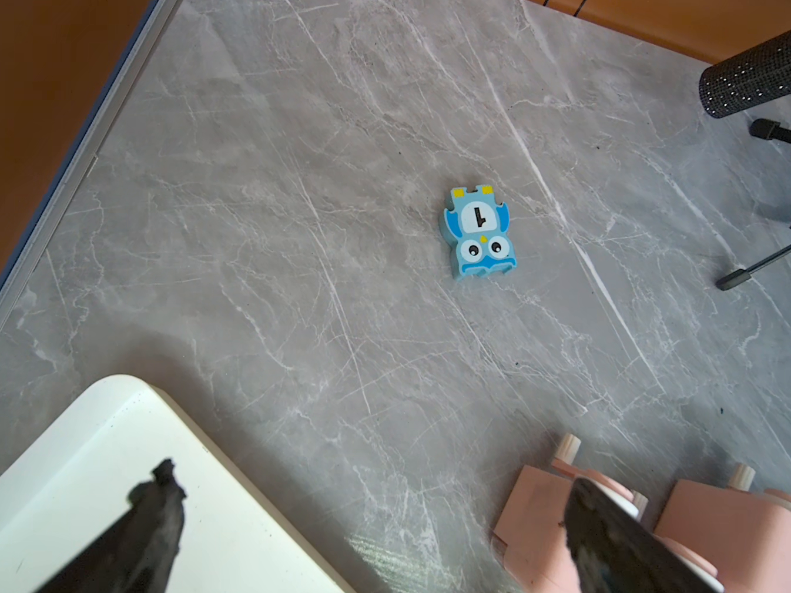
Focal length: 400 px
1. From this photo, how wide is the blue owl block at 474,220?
around 2.1 in
